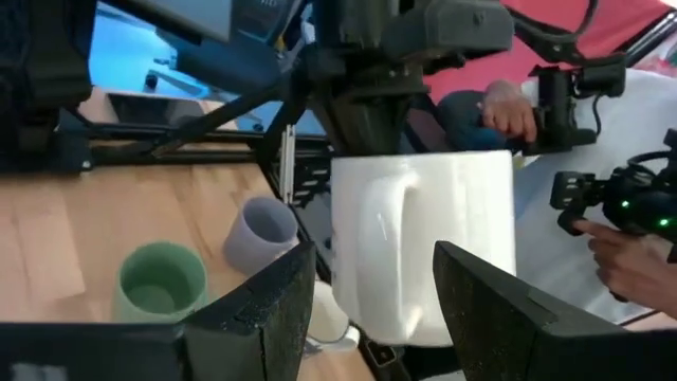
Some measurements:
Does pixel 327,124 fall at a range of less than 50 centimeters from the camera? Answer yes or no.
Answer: Yes
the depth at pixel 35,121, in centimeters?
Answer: 40.9 centimeters
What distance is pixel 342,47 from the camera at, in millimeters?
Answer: 203 millimeters
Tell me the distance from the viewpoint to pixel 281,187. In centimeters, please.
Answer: 69.3 centimeters
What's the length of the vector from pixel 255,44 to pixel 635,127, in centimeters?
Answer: 192.0 centimeters
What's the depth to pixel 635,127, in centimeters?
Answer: 61.6 centimeters
